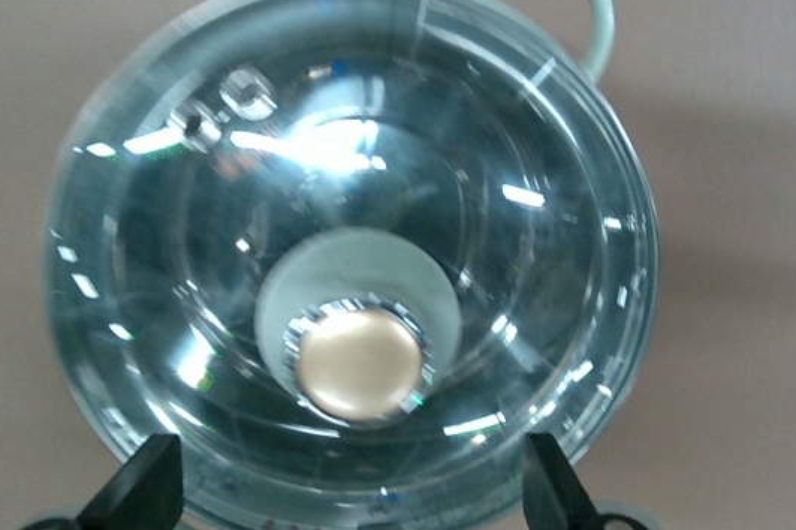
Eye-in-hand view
**Question:** in my own camera frame should I move up or down so I'm pointing straight at the lid near 353,256
**Answer:** up

**Question:** Is the lid near 353,256 left or right of the gripper, and by how much in centimetres? Leave out the unit. Positive means left.
**Answer:** 0.2

**Question:** how far is the lid near 353,256 in front of gripper along the direction its pointing
In centimetres, please. Leave out the unit.
**Answer:** 3.4

